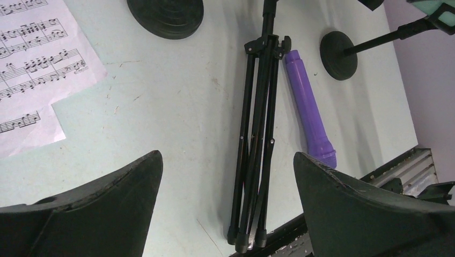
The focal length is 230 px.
Prompt: how far is the tripod leg @ (242,157) away from the gripper tips
In cm, please. Round it. Tell me briefly.
Response: Right now, the tripod leg @ (242,157) is 21 centimeters from the gripper tips.

Prompt: how far is the short black round-based holder @ (169,18) away from the gripper tips
In cm, please. Round it. Tell me briefly.
Response: Right now, the short black round-based holder @ (169,18) is 26 centimeters from the gripper tips.

